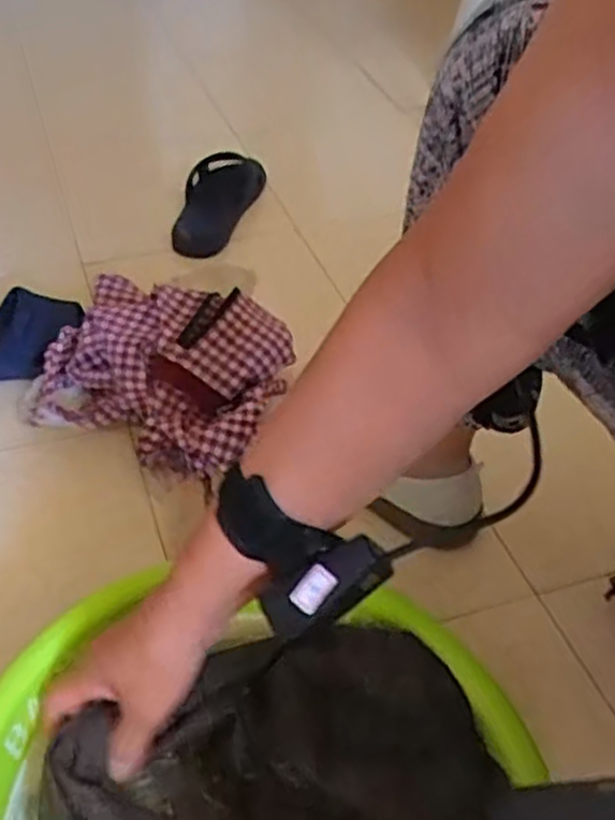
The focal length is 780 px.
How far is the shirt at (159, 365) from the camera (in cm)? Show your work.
Edge pixels: (60, 330), (267, 408)
Physical size across the view ≈ 22.3 cm
Size in the image = √((267 − 60)² + (408 − 330)²) = 221 px
Distance from the camera = focal length × physical size ÷ size in the image = 780 × 22.3 ÷ 221 = 78.7 cm
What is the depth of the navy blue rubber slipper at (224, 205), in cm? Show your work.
Edge pixels: (244, 155), (177, 254)
Physical size across the view ≈ 16.6 cm
Size in the image = √((244 − 177)² + (254 − 155)²) = 120 px
Distance from the camera = focal length × physical size ÷ size in the image = 780 × 16.6 ÷ 120 = 107.9 cm
